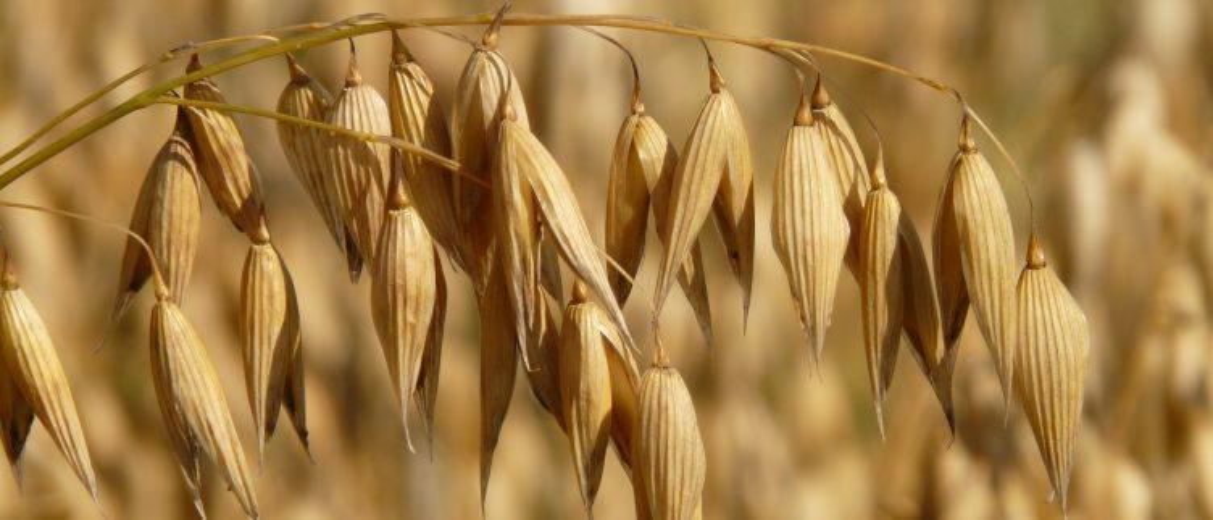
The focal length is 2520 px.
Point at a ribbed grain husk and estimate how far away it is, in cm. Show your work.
Location: (978, 255)
Opposite edges: (965, 120), (1007, 398)
Size in the image = √((1007 - 965)² + (398 - 120)²) = 281 px
True size ≈ 2.4 cm
Depth = focal length × true size / size in the image = 2520 × 2.4 / 281 = 21.5 cm
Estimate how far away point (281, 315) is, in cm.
21.4
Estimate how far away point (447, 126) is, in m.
0.217
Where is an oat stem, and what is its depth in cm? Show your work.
Location: (318, 125)
Opposite edges: (157, 99), (486, 186)
Size in the image = √((486 - 157)² + (186 - 99)²) = 340 px
True size ≈ 2.6 cm
Depth = focal length × true size / size in the image = 2520 × 2.6 / 340 = 19.3 cm
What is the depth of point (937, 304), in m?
0.220
